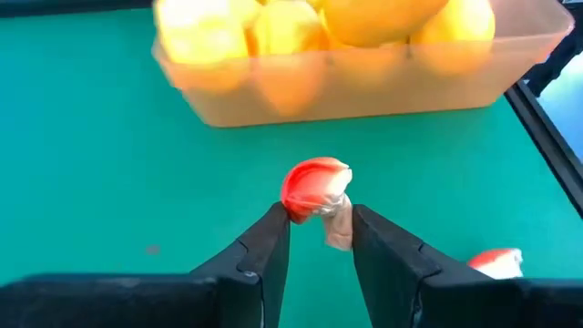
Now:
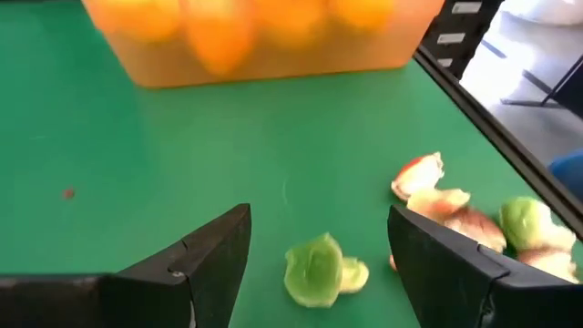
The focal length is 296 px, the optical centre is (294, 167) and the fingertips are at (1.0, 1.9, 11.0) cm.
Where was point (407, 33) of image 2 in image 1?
[499, 76]
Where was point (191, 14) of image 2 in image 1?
[262, 70]
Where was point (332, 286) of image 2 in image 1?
out of view
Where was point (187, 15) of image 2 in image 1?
[258, 71]
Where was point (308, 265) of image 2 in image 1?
out of view
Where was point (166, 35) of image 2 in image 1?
[236, 89]
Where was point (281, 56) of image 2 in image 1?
[352, 100]
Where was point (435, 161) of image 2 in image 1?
[513, 258]
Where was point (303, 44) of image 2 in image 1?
[378, 89]
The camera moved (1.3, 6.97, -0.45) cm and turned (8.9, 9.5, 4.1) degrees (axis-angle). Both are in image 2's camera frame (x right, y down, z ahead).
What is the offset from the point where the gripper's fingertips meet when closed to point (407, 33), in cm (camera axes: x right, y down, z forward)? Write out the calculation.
Same point in image 1: (499, 76)
Lens distortion: small
With the camera's turn undone = (499, 76) rotated by (-8.9, -9.5, -4.1) degrees = (423, 119)
Disparity in y = 119 - 33 = 86 px
Pixels from centre = 119 - 167 = -48 px
Depth = (focal length * move down - pixels from centre * move ahead) / disparity = (296 * 6.97 - (-48) * (-0.45)) / 86 = (2063.12 - 21.6) / 86 = 2041.52 / 86 = 23.7 cm
Right of the camera ~ 9.2 cm
Down from the camera ~ -10.9 cm
From the fingertips = (right, down, depth) - fingertips = (9.2, -10.9, 23.7) - (1.0, 1.9, 11.0) = (8.2, -12.8, 12.7) cm
Between the fingers? no
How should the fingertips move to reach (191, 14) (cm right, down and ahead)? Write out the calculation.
Same point in image 1: (262, 70)
Lens distortion: small
With the camera's turn undone = (262, 70) rotated by (-8.9, -9.5, -4.1) degrees = (208, 121)
Disparity in y = 121 - 14 = 107 px
Pixels from centre = 121 - 167 = -46 px
Depth = (focal length * move down - pixels from centre * move ahead) / disparity = (296 * 6.97 - (-46) * (-0.45)) / 107 = (2063.12 - 20.7) / 107 = 2042.42 / 107 = 19.1 cm
Right of the camera = (x - centre x) * depth / focal length = (191 - 294) * 19.1 / 296 = -6.6 cm
Down from the camera = (y - centre y) * depth / focal length = (14 - 167) * 19.1 / 296 = -9.9 cm
From the fingertips = (right, down, depth) - fingertips = (-6.6, -9.9, 19.1) - (1.0, 1.9, 11.0) = (-7.6, -11.8, 8.1) cm
Between the fingers? no
